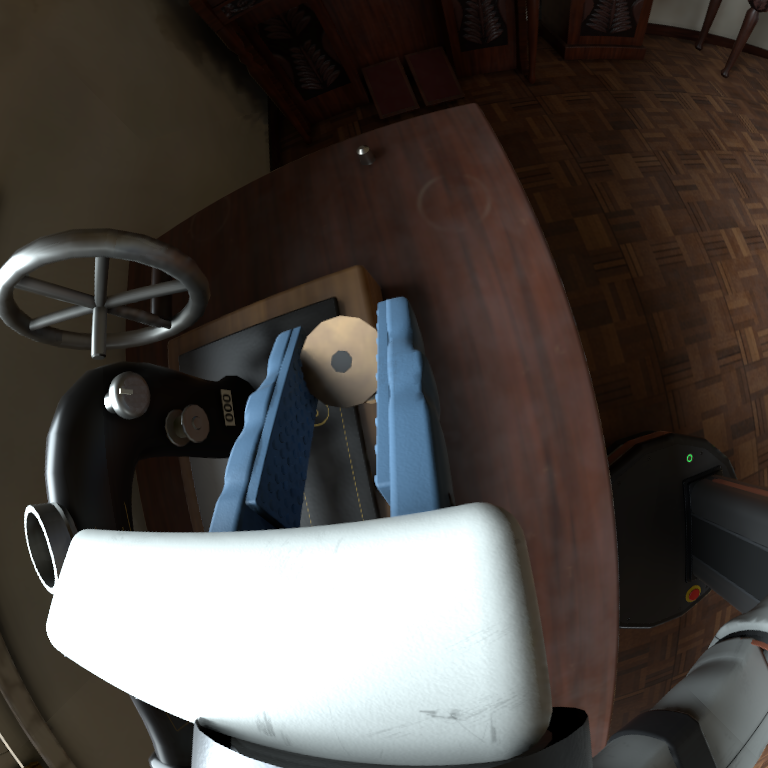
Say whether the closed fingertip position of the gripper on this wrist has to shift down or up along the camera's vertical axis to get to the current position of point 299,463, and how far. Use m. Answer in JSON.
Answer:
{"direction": "down", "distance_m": 0.047}

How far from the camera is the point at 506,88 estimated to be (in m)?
1.023

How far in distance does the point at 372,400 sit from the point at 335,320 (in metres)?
0.047

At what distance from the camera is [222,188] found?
0.839 metres

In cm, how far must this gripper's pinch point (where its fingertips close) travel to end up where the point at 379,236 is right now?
23.5

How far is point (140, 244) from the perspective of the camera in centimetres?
13.2

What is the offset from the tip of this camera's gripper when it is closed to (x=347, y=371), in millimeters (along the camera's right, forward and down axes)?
(-13, -14, 18)

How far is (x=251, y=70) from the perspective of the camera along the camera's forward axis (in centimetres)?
79.2

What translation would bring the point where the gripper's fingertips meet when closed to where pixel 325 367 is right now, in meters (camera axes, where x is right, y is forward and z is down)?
(-0.021, -0.012, 0.016)

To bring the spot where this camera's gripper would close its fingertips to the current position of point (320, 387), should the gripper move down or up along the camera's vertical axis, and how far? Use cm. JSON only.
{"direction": "down", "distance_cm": 2.3}

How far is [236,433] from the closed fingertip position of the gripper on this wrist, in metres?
0.171

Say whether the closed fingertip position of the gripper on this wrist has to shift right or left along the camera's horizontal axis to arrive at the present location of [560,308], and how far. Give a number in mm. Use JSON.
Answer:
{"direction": "right", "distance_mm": 154}

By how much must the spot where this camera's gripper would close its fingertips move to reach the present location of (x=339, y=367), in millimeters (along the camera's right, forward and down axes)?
(-16, -13, 17)

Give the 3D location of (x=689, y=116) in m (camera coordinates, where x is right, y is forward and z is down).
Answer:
(1.284, 0.796, -1.124)

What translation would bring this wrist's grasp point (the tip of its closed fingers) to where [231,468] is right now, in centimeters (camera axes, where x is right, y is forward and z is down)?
(-4.2, -4.6, 4.5)

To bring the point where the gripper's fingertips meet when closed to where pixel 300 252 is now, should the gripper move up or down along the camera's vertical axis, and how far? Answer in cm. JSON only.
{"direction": "up", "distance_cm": 11.8}

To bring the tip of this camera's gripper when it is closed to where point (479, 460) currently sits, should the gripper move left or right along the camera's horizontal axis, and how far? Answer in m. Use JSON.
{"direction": "right", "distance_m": 0.080}

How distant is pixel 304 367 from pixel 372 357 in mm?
25

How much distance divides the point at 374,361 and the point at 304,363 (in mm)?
26

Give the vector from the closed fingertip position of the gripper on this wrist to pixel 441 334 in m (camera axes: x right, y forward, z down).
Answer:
(0.050, 0.174, -0.021)
